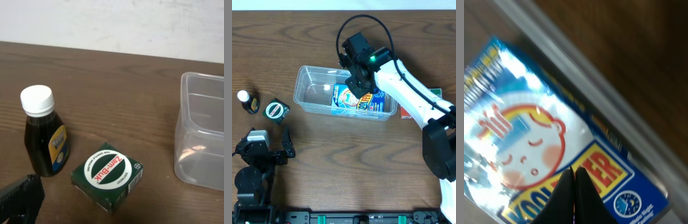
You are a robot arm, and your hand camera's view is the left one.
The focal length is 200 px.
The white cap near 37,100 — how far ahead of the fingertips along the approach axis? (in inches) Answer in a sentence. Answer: The along-axis distance from the fingertips to the white cap near 37,100 works out to 4.4 inches.
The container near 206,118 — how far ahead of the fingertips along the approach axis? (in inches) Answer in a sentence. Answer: The along-axis distance from the fingertips to the container near 206,118 works out to 8.6 inches.
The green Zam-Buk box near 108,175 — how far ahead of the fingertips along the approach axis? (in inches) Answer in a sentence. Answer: The along-axis distance from the fingertips to the green Zam-Buk box near 108,175 works out to 4.2 inches.
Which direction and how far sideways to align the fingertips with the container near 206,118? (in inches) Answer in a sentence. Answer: The horizontal offset in the image from the tool tip to the container near 206,118 is 4.6 inches to the right.
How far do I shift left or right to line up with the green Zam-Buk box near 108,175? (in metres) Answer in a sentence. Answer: The horizontal offset in the image from the tool tip to the green Zam-Buk box near 108,175 is 0.028 metres to the left.
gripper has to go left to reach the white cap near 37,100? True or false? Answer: True.
